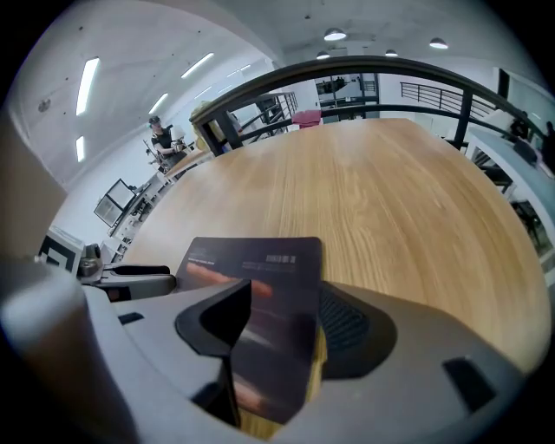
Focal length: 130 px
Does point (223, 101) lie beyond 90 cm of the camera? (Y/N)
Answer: N
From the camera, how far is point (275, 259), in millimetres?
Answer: Around 155 mm.
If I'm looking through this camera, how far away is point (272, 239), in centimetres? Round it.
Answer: About 18 cm from the camera.
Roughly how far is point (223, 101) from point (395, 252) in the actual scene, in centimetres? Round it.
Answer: It comes to 81 cm.
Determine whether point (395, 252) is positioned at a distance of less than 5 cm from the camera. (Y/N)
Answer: N
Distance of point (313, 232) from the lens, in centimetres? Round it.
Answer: 17 cm, roughly.
